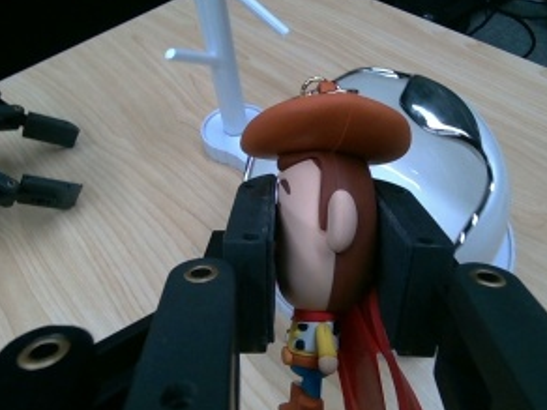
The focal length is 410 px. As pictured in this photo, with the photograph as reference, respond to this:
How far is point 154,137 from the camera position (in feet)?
1.192

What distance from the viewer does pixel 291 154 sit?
9.0cm

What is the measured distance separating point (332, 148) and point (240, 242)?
3.0 centimetres

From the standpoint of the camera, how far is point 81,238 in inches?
12.00

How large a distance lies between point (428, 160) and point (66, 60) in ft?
1.431

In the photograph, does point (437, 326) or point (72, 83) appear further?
point (72, 83)

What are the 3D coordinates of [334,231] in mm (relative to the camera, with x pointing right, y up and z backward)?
(12, -5, -79)

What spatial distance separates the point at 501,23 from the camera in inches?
58.40

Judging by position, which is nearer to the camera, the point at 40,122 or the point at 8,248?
the point at 8,248

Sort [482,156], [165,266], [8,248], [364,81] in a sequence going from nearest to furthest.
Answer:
[482,156] → [364,81] → [165,266] → [8,248]

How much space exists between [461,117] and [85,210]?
0.275 meters

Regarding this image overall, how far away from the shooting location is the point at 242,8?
1.590 feet

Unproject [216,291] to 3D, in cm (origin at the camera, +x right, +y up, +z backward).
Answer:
(-0.9, -1.3, -6.4)

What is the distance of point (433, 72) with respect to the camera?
1.237 feet

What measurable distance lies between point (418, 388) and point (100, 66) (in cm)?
42.6

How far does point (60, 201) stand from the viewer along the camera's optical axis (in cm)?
30.7

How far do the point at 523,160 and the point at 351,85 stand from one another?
0.172 meters

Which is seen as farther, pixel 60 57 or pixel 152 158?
pixel 60 57

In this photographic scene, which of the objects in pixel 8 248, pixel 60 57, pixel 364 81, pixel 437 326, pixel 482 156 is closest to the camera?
pixel 437 326

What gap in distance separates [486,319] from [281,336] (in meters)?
0.200

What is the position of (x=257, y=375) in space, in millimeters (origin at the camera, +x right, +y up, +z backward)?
(-9, -97, -233)

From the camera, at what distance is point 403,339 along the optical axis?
0.075 meters

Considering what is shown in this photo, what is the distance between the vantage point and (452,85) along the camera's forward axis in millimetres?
364
